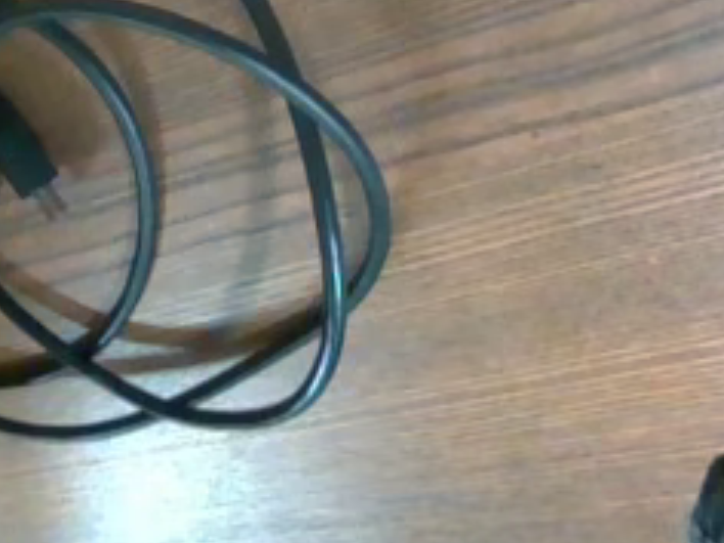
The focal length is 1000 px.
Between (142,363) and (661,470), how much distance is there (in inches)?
6.10

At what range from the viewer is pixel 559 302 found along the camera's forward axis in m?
0.276

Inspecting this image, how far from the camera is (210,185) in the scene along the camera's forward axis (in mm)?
278

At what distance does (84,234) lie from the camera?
297 millimetres

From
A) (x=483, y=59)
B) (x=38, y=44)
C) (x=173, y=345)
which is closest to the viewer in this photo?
(x=483, y=59)

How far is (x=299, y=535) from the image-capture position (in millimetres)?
345

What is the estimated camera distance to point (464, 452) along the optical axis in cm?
31.0

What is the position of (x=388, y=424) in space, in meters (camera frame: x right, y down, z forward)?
(0.006, 0.045, 0.311)

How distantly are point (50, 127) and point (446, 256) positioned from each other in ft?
0.387

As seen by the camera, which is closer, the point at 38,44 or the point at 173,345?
the point at 38,44

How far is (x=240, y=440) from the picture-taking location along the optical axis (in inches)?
12.91

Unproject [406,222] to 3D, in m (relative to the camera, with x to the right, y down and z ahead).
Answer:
(0.011, -0.014, 0.272)

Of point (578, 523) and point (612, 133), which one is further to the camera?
point (578, 523)

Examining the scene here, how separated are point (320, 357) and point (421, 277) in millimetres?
37

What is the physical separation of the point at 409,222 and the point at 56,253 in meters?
0.112

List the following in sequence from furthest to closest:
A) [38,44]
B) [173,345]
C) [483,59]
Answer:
[173,345] > [38,44] > [483,59]

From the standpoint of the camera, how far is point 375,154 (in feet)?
0.864

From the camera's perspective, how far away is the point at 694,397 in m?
0.284

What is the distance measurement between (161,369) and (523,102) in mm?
144

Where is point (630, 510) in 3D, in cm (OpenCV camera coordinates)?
(7.5, 6.7, 30.9)

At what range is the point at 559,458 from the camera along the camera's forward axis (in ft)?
0.998
